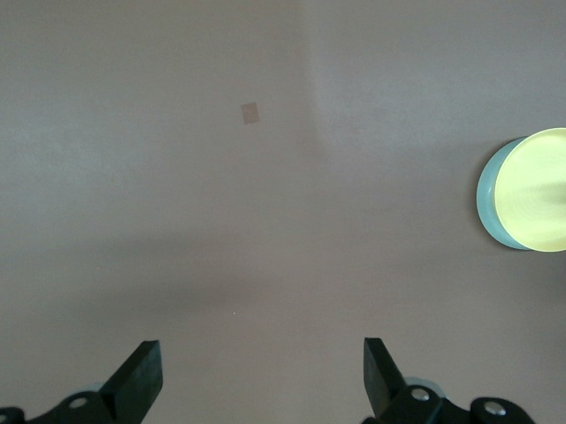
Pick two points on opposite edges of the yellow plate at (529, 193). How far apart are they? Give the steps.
Real span ≈ 17.0 cm
Opposite edges: (529, 137), (529, 247)
Span in the image = 247 − 137 = 110 px
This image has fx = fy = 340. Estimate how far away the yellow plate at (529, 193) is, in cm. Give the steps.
Depth = focal length × real span / span in the image = 340 × 17.0 / 110 = 52.5 cm
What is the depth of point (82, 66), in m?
0.503
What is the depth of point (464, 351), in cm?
57.3
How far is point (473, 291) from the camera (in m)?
0.561
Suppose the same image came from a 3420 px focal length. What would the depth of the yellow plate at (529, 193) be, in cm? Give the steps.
Depth = focal length × real span / span in the image = 3420 × 17.0 / 110 = 528.5 cm
